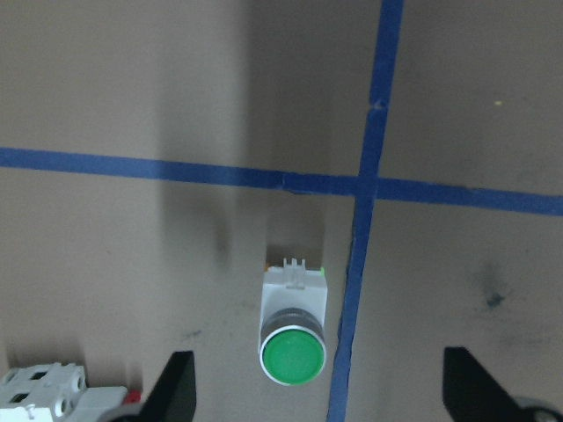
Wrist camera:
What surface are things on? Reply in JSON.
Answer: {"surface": "flat grey surface with blue lines"}
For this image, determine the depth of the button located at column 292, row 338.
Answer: roughly 16cm
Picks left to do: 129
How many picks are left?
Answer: There are 129 picks left.
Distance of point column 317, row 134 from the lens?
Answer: roughly 20cm
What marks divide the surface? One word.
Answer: Lines
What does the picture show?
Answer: A small white and grey object with a round green face sits on a grey surface crossed by blue lines, with dark gripper fingers at the bottom edge.
